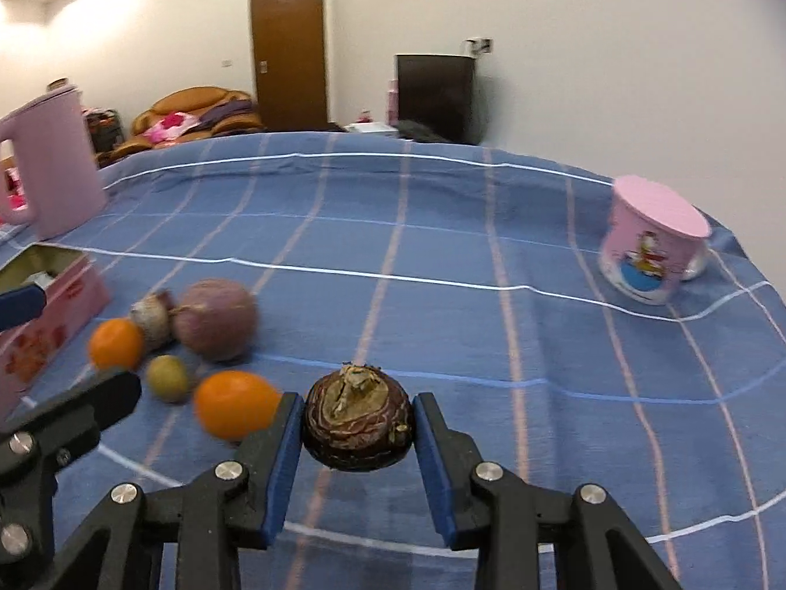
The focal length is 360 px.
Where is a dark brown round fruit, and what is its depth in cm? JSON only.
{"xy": [358, 422], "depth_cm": 10.4}
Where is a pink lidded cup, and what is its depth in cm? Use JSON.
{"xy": [651, 241], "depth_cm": 20.7}
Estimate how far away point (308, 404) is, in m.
0.114
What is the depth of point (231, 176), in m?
0.403
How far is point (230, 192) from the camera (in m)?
0.394
